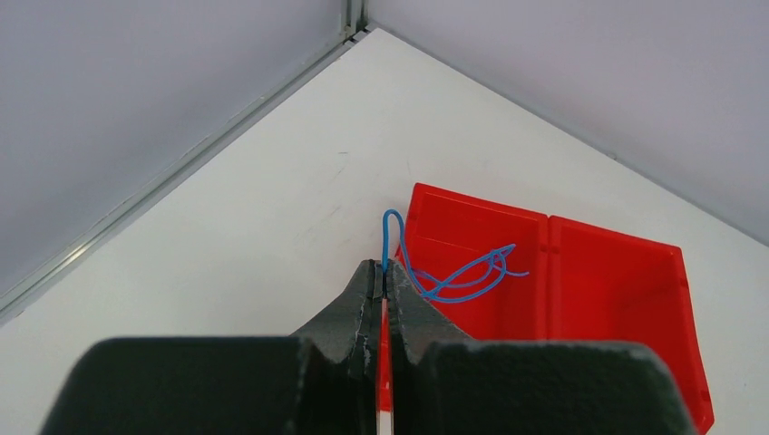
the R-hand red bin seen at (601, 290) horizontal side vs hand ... right
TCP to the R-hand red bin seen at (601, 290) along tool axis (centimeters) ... 11.9
